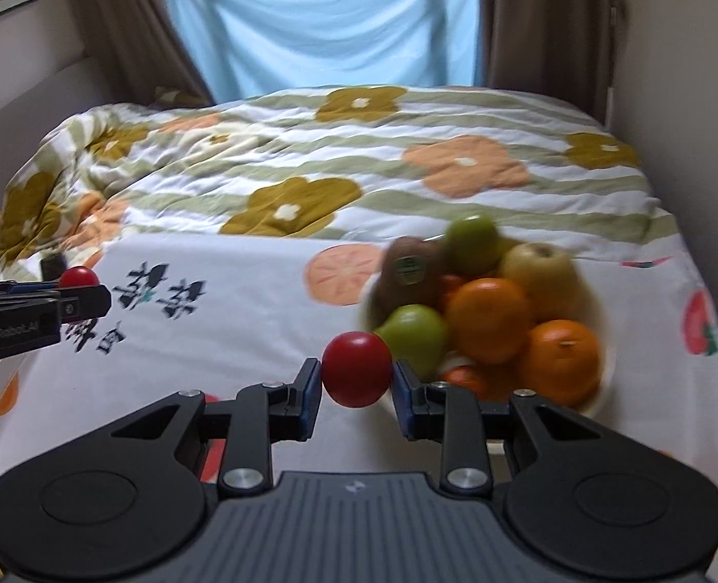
white fruit bowl position in the image = [599, 321]
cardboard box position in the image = no cardboard box in view
